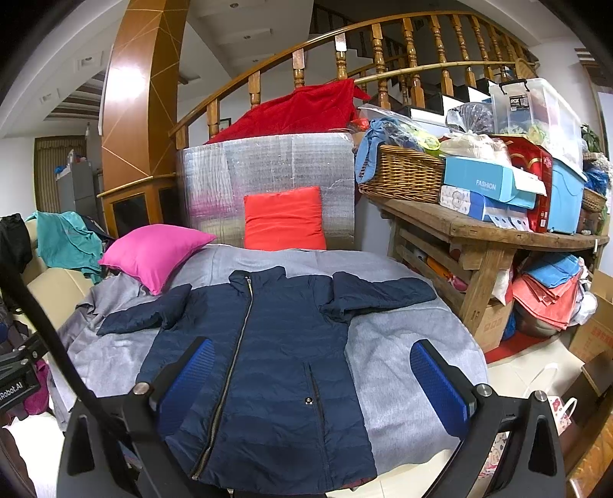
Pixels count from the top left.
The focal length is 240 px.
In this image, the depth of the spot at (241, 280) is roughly 72.9 centimeters.
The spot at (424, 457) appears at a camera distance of 29.9 centimeters.
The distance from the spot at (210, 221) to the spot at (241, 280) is 76.6 centimeters.
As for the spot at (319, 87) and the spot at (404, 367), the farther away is the spot at (319, 87).
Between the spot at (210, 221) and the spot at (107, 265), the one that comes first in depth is the spot at (107, 265).
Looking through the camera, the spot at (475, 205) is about 60.8 centimeters away.
